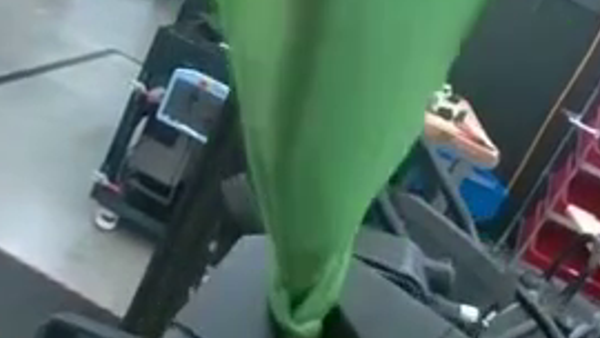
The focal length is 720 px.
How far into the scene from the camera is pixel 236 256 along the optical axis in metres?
0.096

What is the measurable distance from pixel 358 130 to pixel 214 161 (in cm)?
51.0

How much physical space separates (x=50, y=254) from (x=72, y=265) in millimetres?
89

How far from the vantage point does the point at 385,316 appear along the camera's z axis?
0.080 metres

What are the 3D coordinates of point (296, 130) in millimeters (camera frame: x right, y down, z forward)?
(-1, -4, 75)

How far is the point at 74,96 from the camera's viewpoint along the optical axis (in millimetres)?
3787

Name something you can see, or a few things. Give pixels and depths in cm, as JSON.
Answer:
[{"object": "broad green leaf", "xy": [356, 1], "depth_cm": 6.8}]

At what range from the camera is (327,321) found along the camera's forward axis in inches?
3.35

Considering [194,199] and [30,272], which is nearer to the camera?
[194,199]

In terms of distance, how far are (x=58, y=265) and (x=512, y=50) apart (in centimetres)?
298.6

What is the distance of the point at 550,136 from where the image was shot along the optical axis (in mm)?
4300

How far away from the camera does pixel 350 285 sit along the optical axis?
88 millimetres

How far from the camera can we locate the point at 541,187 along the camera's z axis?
167.91 inches

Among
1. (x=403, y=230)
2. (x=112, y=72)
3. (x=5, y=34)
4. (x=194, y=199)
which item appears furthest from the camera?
(x=112, y=72)

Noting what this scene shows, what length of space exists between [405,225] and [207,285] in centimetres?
22.2

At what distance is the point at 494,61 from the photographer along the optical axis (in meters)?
4.329

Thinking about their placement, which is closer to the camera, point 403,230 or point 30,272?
point 403,230

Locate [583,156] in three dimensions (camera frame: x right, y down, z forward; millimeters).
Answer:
(1455, -69, 3935)
